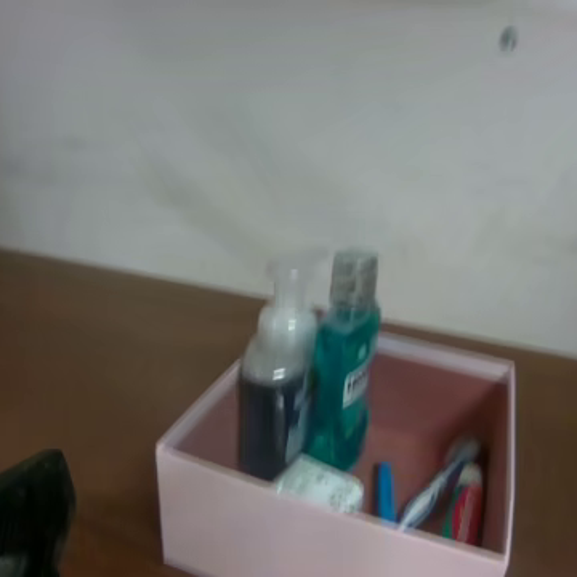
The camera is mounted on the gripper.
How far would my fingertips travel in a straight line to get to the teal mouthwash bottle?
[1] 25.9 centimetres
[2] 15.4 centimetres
1
